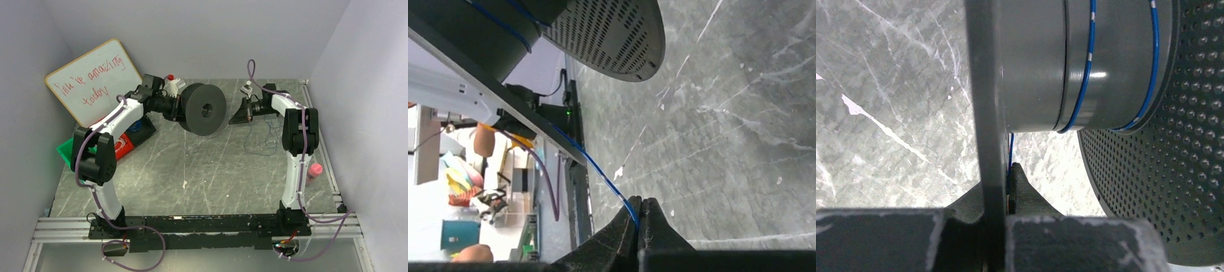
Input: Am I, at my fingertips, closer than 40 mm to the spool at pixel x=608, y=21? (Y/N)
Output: N.
